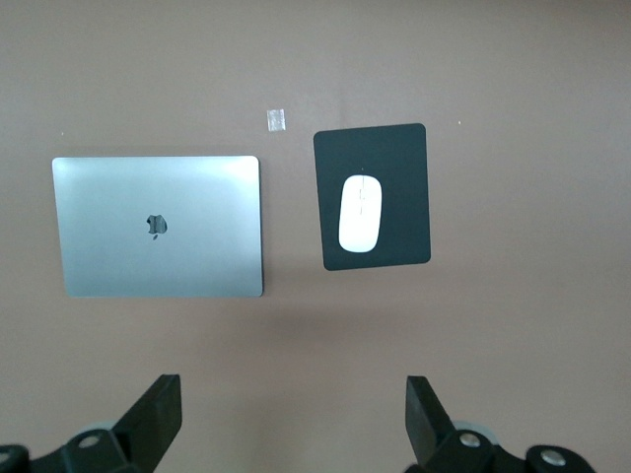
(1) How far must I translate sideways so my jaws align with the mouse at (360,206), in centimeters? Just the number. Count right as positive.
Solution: 7.2
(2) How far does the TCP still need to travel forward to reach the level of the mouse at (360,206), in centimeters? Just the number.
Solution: 41.5
